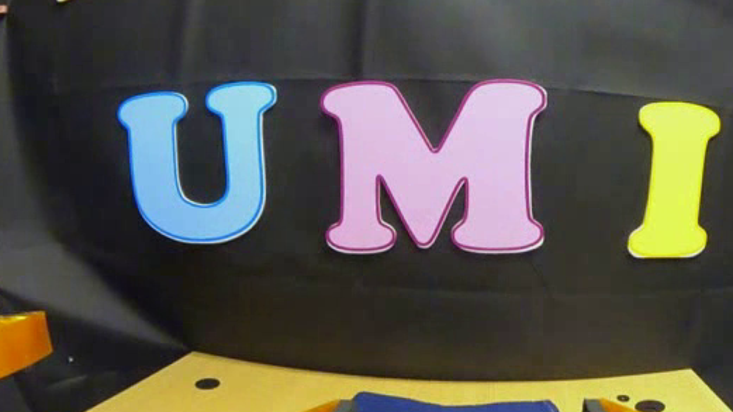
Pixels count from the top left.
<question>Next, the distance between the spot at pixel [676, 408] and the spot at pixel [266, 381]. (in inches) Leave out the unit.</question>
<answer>30.9</answer>
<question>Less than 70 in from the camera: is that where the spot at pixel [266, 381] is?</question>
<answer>Yep</answer>
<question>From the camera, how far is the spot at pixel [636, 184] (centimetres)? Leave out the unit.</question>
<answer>65.6</answer>
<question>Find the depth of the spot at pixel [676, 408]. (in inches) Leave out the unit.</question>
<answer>22.5</answer>
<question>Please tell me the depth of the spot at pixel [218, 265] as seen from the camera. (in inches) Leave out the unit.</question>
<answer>31.9</answer>
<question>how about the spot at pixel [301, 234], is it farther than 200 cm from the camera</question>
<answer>Nope</answer>
